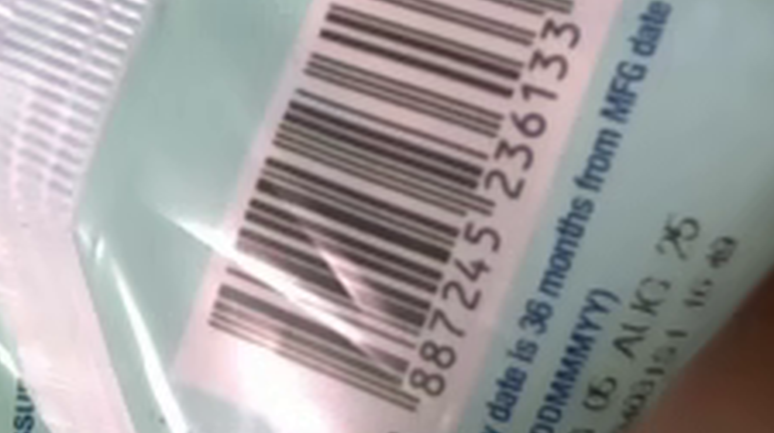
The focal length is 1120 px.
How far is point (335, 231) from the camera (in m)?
0.062
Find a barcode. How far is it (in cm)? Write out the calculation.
Pixel: (424, 111)
Opposite edges: (269, 132), (526, 230)
Span in pixels = sqrt((526 - 269)**2 + (230 - 132)**2) = 275 px
Physical span ~ 1.5 cm
Depth = focal length * physical span / span in pixels = 1120 * 1.5 / 275 = 6.1 cm
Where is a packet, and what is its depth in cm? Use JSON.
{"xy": [404, 8], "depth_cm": 5.9}
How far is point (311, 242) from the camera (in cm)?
6.2
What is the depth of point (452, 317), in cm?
6.0
